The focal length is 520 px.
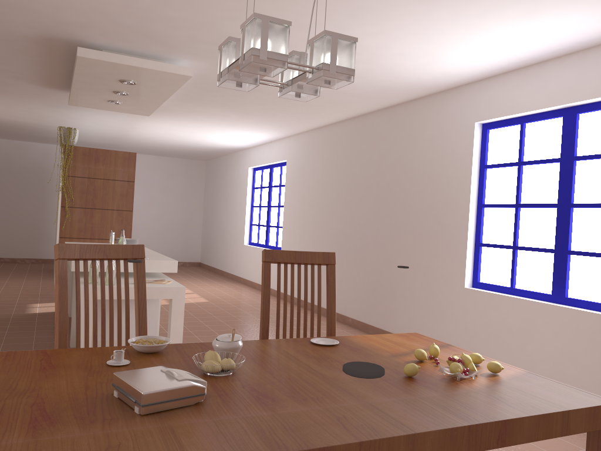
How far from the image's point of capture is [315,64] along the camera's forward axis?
4.67ft

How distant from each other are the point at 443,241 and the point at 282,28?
3.77m

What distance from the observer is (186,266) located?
12174mm

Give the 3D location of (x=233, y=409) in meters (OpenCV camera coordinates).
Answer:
(-0.16, 0.43, 1.22)

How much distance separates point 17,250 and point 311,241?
692cm

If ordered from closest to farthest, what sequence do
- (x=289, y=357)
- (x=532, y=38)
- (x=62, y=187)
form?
(x=289, y=357), (x=532, y=38), (x=62, y=187)

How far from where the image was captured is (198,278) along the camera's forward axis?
32.8ft

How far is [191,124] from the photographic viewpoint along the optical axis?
296 inches

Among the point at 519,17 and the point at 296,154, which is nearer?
the point at 519,17

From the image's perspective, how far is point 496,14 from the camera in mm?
3117

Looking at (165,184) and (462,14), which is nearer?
(462,14)

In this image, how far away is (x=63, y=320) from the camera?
1.80 m

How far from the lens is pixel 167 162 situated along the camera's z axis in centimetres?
1195

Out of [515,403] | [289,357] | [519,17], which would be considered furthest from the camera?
[519,17]

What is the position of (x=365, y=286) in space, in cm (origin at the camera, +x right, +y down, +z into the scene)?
(74, 70, 591)

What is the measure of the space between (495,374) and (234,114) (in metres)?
5.45

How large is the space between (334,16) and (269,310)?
203 centimetres

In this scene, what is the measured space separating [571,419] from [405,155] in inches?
165

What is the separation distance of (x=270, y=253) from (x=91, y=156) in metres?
5.40

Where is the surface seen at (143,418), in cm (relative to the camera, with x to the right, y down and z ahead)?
(-34, 42, 113)

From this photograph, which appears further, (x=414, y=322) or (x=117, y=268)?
(x=414, y=322)

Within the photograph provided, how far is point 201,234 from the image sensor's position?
40.5 ft

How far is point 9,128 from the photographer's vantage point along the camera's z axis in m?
8.97
